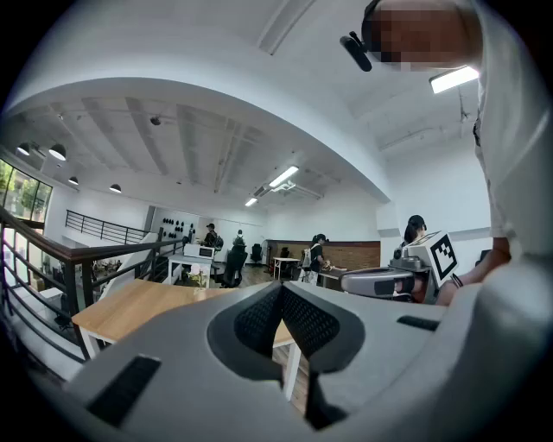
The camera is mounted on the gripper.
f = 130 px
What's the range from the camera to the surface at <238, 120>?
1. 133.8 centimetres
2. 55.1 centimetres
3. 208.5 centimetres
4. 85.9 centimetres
4. 85.9 centimetres

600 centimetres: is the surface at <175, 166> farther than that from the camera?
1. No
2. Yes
1. No

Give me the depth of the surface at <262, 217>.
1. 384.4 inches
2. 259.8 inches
2. 259.8 inches

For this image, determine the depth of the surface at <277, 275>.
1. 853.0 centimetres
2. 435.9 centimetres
2. 435.9 centimetres

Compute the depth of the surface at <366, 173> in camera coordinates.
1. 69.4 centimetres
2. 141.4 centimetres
2. 141.4 centimetres

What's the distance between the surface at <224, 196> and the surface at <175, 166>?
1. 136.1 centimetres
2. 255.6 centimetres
2. 255.6 centimetres

